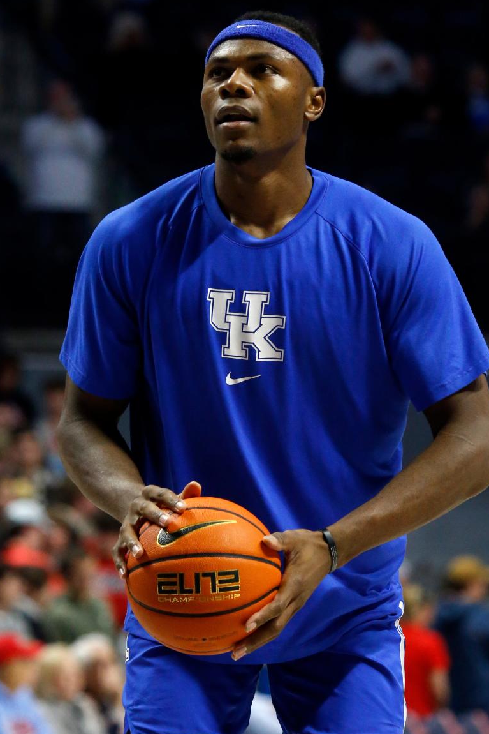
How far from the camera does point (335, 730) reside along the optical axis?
249 inches

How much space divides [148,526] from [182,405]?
566 mm

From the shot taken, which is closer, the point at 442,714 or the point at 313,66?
the point at 313,66

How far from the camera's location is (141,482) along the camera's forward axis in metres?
6.31

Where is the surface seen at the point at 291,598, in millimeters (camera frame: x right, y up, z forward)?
(98, -486, 5705)

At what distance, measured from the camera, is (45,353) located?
892 inches

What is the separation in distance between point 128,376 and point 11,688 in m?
6.50

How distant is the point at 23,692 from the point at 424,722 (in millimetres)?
3338

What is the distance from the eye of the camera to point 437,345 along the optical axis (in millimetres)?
6195

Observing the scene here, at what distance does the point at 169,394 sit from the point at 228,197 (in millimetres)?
500

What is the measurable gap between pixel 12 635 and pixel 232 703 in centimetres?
678

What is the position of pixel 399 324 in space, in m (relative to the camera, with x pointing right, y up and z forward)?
(0.36, 0.10, 6.24)

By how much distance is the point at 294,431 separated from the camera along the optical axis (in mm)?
6273

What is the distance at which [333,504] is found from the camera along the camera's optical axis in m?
6.35

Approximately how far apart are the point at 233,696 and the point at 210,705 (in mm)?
116

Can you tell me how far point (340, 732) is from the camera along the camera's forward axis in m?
6.30

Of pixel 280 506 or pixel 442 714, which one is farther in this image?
pixel 442 714

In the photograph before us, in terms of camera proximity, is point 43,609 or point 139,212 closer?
point 139,212

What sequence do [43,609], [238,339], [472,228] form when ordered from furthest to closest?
[472,228] > [43,609] > [238,339]

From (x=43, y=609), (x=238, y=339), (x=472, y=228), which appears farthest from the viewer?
(x=472, y=228)

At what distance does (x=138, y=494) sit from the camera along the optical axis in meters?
6.12

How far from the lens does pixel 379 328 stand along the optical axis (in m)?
6.28

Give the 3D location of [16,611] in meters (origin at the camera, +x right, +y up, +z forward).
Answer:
(-1.21, -1.30, 14.43)
